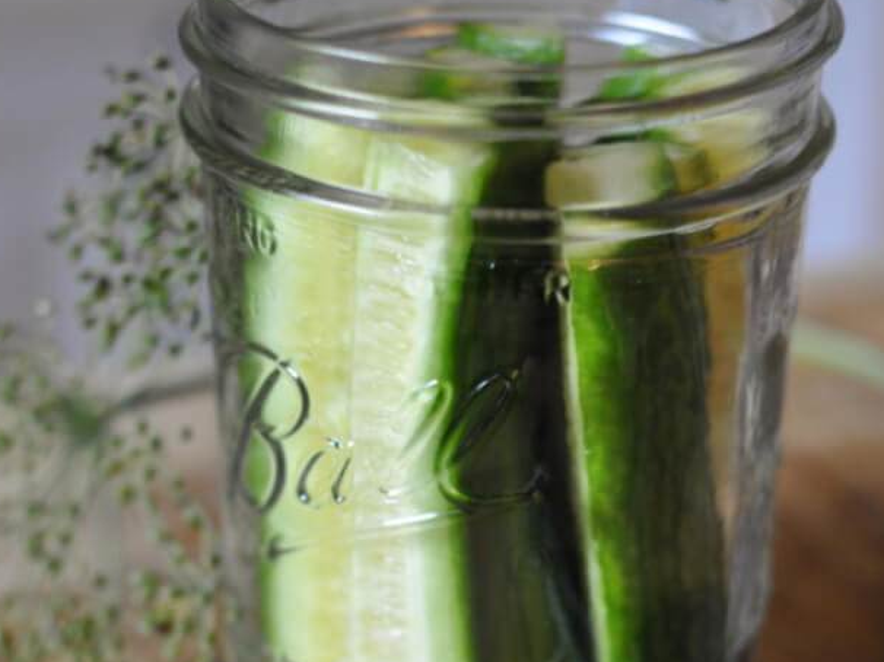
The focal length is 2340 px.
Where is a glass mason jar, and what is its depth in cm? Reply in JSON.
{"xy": [503, 349], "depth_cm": 29.4}
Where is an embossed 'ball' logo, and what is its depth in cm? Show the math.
Pixel: (416, 460)
Endpoints: (229, 430), (536, 451)
Span in the image = sqrt((536 - 229)^2 + (451 - 430)^2) = 308 px
Physical span ≈ 4.0 cm
Depth = focal length * physical span / span in the image = 2340 * 4.0 / 308 = 30.4 cm
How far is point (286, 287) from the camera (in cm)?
30.3
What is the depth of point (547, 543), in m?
0.31
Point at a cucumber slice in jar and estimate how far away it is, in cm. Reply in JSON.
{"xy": [520, 454], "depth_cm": 30.1}
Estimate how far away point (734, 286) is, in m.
0.30
